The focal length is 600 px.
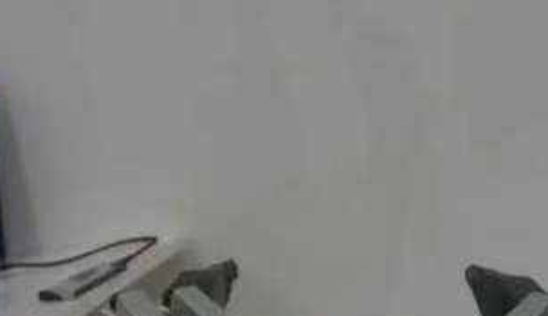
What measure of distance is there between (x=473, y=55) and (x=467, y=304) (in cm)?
29.0

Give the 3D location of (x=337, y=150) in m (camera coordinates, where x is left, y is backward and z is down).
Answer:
(-0.078, -0.710, -0.009)

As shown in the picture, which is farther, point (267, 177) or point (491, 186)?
point (267, 177)

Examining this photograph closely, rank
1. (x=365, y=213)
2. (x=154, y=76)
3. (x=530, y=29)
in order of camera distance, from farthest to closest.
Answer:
1. (x=154, y=76)
2. (x=365, y=213)
3. (x=530, y=29)

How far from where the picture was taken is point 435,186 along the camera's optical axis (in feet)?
2.241

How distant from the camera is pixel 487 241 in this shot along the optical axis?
0.673 meters

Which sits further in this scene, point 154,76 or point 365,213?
point 154,76

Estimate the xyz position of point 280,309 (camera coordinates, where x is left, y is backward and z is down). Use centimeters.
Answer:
(-1.0, -74.8, 18.7)

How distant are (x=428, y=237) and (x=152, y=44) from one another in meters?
0.416

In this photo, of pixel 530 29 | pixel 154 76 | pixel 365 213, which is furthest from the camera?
pixel 154 76

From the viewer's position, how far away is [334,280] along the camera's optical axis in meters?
0.726

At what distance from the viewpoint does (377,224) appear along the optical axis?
2.315ft

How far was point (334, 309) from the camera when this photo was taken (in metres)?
0.730

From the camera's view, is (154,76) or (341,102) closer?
(341,102)

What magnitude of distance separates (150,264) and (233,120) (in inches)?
7.72

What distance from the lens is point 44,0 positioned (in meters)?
0.799

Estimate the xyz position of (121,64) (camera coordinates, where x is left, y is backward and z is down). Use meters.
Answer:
(0.193, -0.776, -0.121)

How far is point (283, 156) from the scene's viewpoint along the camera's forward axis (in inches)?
28.67

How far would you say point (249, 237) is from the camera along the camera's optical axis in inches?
29.50

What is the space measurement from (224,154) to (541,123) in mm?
379

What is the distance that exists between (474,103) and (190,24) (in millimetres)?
361

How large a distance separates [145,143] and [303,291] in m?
0.274

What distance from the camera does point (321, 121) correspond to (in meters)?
0.712
